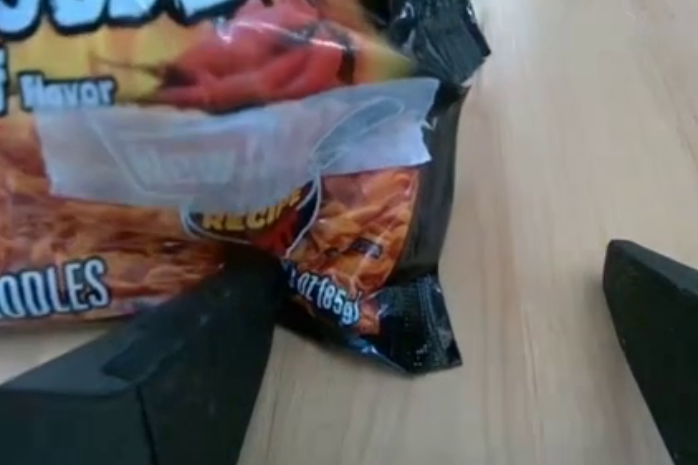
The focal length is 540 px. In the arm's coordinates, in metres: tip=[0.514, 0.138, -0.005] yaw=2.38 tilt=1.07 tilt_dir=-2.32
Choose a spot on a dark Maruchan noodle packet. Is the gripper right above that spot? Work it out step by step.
Dark Maruchan noodle packet: pixel (166, 65)
Going straight down, the gripper lands at: (438, 281)
Error right in the picture ≈ -0.040 m
Error up in the picture ≈ 0.001 m
Picture right, in the arm's axes = (cos(yaw), sin(yaw)) = (cos(2.38), sin(2.38)) = (-0.724, 0.690)
Picture up, in the arm's axes = (-sin(yaw), cos(yaw)) = (-0.690, -0.724)
Move = error right * picture right + error up * picture up = -0.040 * (-0.724, 0.690) + 0.001 * (-0.690, -0.724) = (0.028, -0.028) m
New position = tip + move = (0.514, 0.138) + (0.028, -0.028) = (0.542, 0.110) m
Distance to move = sqrt(0.028^2 + (-0.028)^2) = 0.040 m
Lined up (within 0.02 m)? 0.040 >= 0.02, so no
